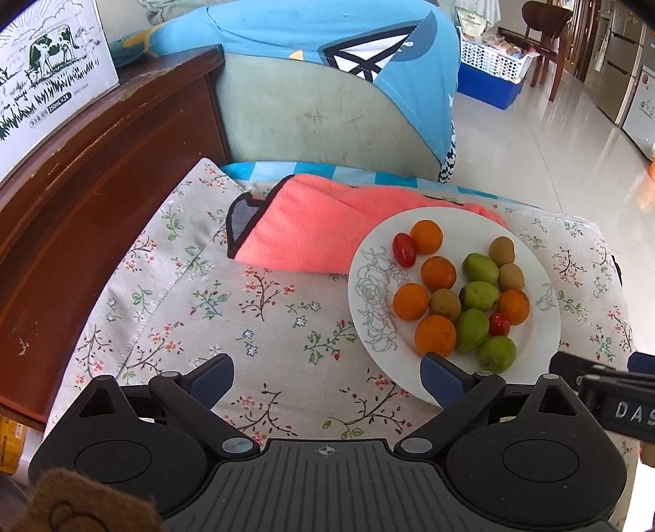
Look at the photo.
Prompt: Compare the depth of point <90, 132> and point <263, 97>. Which is farther?
Response: Point <263, 97>.

Prompt: Find the distance between point <85, 174> and the camera.
Response: 0.199 m.

Prompt: From where this photo was taken, how far away is point <565, 343>?
Response: 0.228 m.

Prompt: I want to know how far point <236, 208> is from the camera.
Response: 0.342 m.

Prompt: Report the point-to-point distance between point <236, 208> and point <90, 132>.
Response: 0.194 m.

Prompt: Estimate the distance between the camera and point <323, 115>.
Response: 0.351 m.

Prompt: Compute the depth of point <390, 227> in camera coordinates.
Response: 0.287 m.

